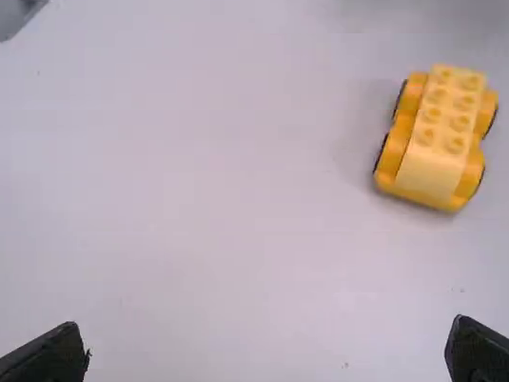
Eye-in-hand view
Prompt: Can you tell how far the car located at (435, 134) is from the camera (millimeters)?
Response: 212

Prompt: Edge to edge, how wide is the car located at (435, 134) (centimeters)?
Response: 5.4

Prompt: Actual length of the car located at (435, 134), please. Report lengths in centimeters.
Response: 9.0

